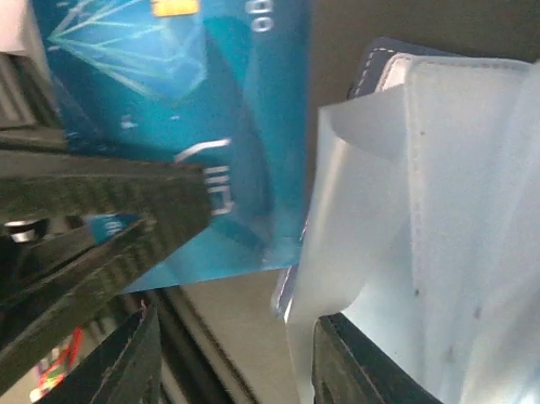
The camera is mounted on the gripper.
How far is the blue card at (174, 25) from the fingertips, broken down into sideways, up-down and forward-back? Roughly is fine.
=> left: 1 cm / up: 6 cm / forward: 1 cm
